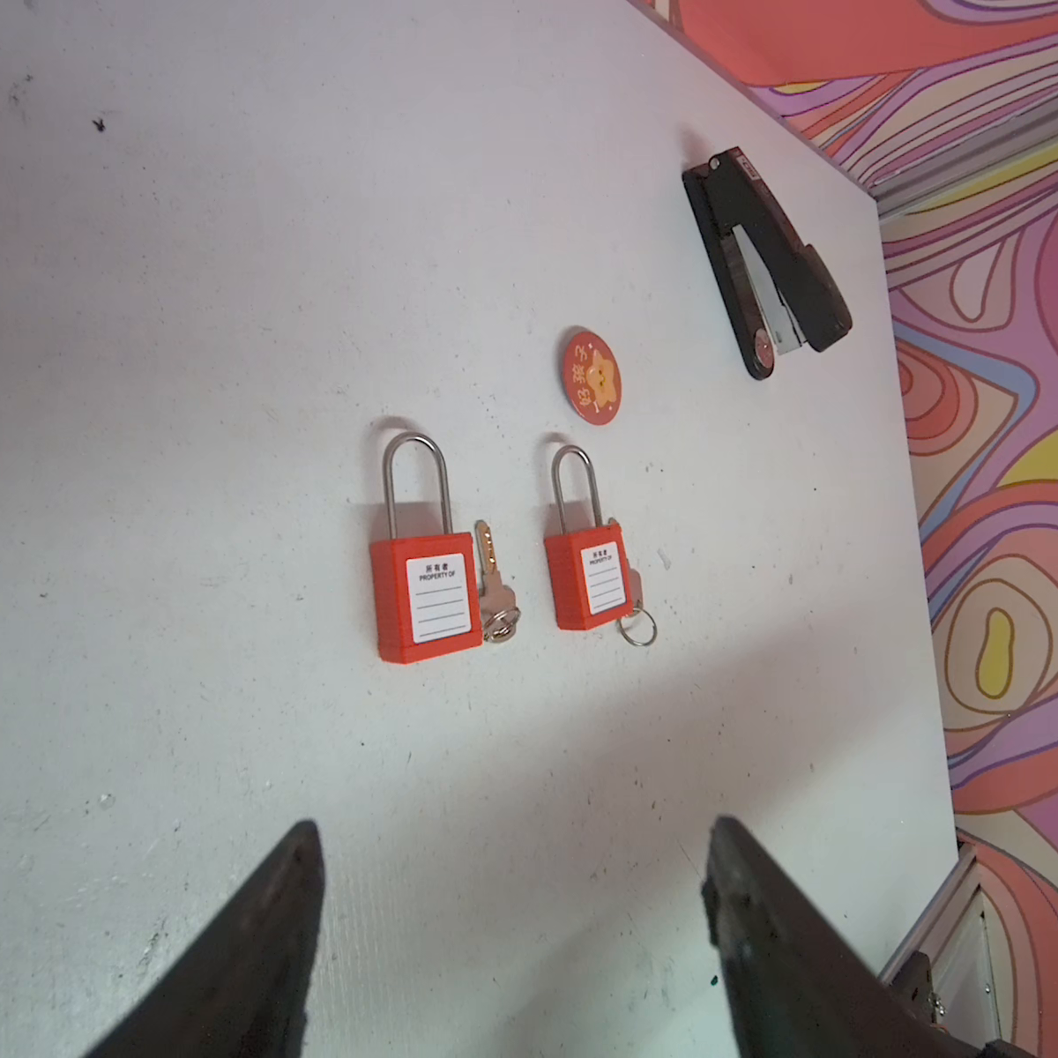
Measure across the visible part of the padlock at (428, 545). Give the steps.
Actual size: about 4.2 cm
Opposite edges: (370, 551), (474, 541)
Size in the image = sqrt((474 - 370)^2 + (551 - 541)^2) = 104 px
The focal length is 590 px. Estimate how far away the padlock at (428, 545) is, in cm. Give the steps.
Depth = focal length * actual size / size in the image = 590 * 4.2 / 104 = 23.8 cm
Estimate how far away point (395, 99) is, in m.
0.27
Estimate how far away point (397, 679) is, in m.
0.24
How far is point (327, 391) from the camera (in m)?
0.24
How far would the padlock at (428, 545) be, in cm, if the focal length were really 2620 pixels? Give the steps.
Depth = focal length * actual size / size in the image = 2620 * 4.2 / 104 = 105.8 cm
